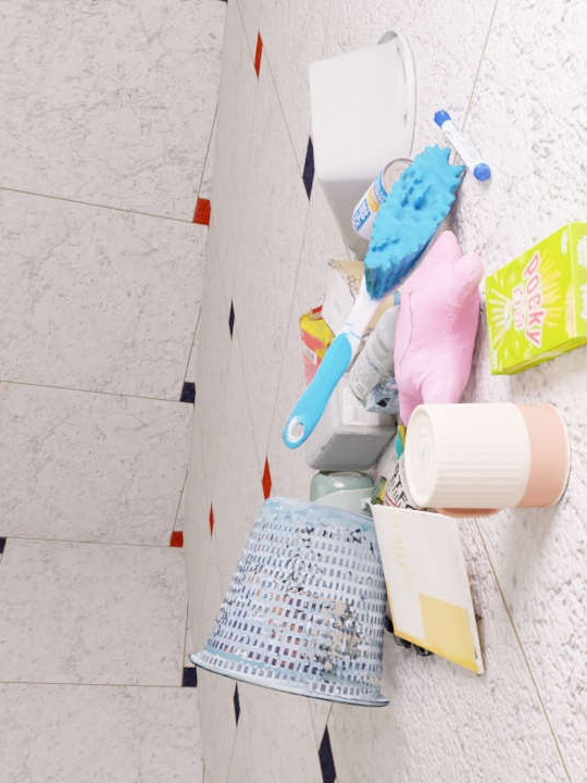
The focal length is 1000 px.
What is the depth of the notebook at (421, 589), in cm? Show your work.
Opposite edges: (373, 505), (481, 674)
Actual size parallel to the image plane ≈ 19.7 cm
Size in pixels = sqrt((481 - 373)^2 + (674 - 505)^2) = 201 px
Distance from the camera = focal length * actual size / size in pixels = 1000 * 19.7 / 201 = 98.0 cm
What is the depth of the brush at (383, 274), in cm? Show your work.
Opposite edges: (456, 165), (283, 441)
Actual size parallel to the image plane ≈ 30.9 cm
Size in pixels = sqrt((456 - 283)^2 + (441 - 165)^2) = 326 px
Distance from the camera = focal length * actual size / size in pixels = 1000 * 30.9 / 326 = 94.8 cm
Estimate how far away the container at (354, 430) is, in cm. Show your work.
Opposite edges: (362, 404), (313, 470)
Actual size parallel to the image plane ≈ 10.0 cm
Size in pixels = sqrt((362 - 313)^2 + (470 - 404)^2) = 82 px
Distance from the camera = focal length * actual size / size in pixels = 1000 * 10.0 / 82 = 122.0 cm
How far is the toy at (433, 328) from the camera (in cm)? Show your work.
Opposite edges: (448, 230), (428, 404)
Actual size parallel to the image plane ≈ 16.5 cm
Size in pixels = sqrt((448 - 428)^2 + (404 - 230)^2) = 175 px
Distance from the camera = focal length * actual size / size in pixels = 1000 * 16.5 / 175 = 94.3 cm
